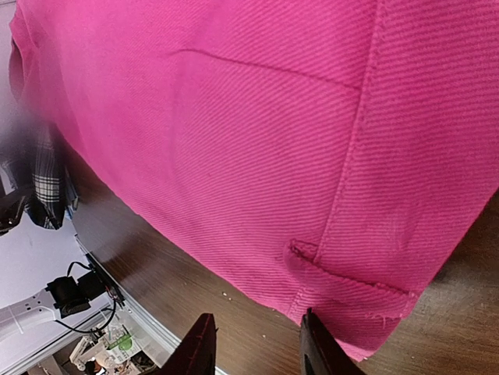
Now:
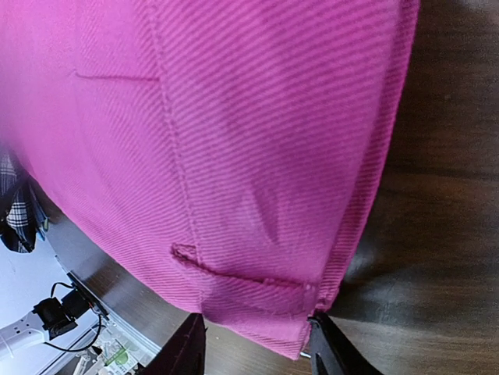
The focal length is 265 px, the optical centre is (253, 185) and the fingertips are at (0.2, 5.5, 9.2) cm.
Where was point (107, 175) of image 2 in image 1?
[211, 164]
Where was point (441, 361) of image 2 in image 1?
[471, 363]
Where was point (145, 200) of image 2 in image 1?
[267, 194]
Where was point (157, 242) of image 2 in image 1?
[262, 236]
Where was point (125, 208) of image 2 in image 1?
[224, 200]
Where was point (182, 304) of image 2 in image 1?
[267, 300]
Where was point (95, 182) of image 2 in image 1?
[185, 169]
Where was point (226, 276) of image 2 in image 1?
[340, 276]
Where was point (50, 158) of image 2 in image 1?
[114, 137]
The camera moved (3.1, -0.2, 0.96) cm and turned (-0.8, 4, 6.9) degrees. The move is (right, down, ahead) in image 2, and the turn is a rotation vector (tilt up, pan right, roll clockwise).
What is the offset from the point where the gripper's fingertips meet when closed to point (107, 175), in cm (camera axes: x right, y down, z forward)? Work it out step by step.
In image 1: (211, 164)
Lens distortion: too large to triangulate
Estimated depth ≈ 10.1 cm
Right of the camera ≈ -6.2 cm
Down from the camera ≈ -0.4 cm
From the fingertips = (right, down, depth) - fingertips = (-6.2, -0.4, 10.1) - (0.2, 5.5, 9.2) = (-6.4, -5.9, 0.9) cm
Between the fingers? no
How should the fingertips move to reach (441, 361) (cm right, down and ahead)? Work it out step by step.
In image 1: (471, 363)
Lens distortion: too large to triangulate
Estimated depth ≈ 7.6 cm
Right of the camera ≈ 8.1 cm
Down from the camera ≈ 7.6 cm
From the fingertips = (right, down, depth) - fingertips = (8.1, 7.6, 7.6) - (0.2, 5.5, 9.2) = (7.9, 2.1, -1.6) cm
Between the fingers? no
